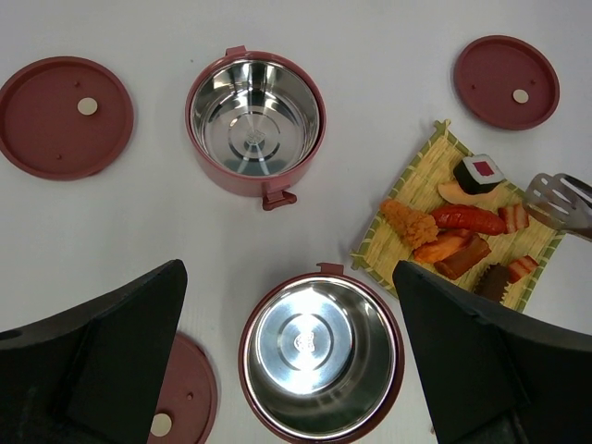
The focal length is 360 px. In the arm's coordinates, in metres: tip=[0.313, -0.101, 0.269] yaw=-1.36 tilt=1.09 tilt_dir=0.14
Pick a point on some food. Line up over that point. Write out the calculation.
Food: pixel (416, 227)
Spot straight below the gripper: (261, 292)
Offset right in the picture ≈ 0.165 m
Offset up in the picture ≈ 0.072 m
Picture right, in the arm's axes = (cos(yaw), sin(yaw)) = (cos(-1.36), sin(-1.36)) = (0.209, -0.978)
Picture up, in the arm's axes = (-sin(yaw), cos(yaw)) = (0.978, 0.209)
Move = offset right × picture right + offset up × picture up = 0.165 × (0.209, -0.978) + 0.072 × (0.978, 0.209) = (0.105, -0.146) m
Goal = tip + move = (0.313, -0.101) + (0.105, -0.146) = (0.418, -0.247) m
Length of the move = √(0.105² + (-0.146)²) = 0.180 m
Lined up before the move (within 0.02 m)? 0.180 ≥ 0.02, so no
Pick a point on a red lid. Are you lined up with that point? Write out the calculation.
Red lid: pixel (67, 111)
Spot straight below the gripper: (261, 292)
Offset right in the picture ≈ -0.226 m
Offset up in the picture ≈ 0.196 m
Picture right, in the arm's axes = (cos(yaw), sin(yaw)) = (cos(-1.36), sin(-1.36)) = (0.209, -0.978)
Picture up, in the arm's axes = (-sin(yaw), cos(yaw)) = (0.978, 0.209)
Move = offset right × picture right + offset up × picture up = -0.226 × (0.209, -0.978) + 0.196 × (0.978, 0.209) = (0.144, 0.262) m
Goal = tip + move = (0.313, -0.101) + (0.144, 0.262) = (0.457, 0.161) m
Length of the move = √(0.144² + 0.262²) = 0.299 m
Lined up (within 0.02 m)? 0.299 ≥ 0.02, so no
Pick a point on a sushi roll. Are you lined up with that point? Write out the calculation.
Sushi roll: pixel (477, 175)
Spot straight below the gripper: (261, 292)
Offset right in the picture ≈ 0.241 m
Offset up in the picture ≈ 0.134 m
Picture right, in the arm's axes = (cos(yaw), sin(yaw)) = (cos(-1.36), sin(-1.36)) = (0.209, -0.978)
Picture up, in the arm's axes = (-sin(yaw), cos(yaw)) = (0.978, 0.209)
Move = offset right × picture right + offset up × picture up = 0.241 × (0.209, -0.978) + 0.134 × (0.978, 0.209) = (0.181, -0.208) m
Goal = tip + move = (0.313, -0.101) + (0.181, -0.208) = (0.494, -0.309) m
Length of the move = √(0.181² + (-0.208)²) = 0.276 m
Lined up (within 0.02 m)? 0.276 ≥ 0.02, so no
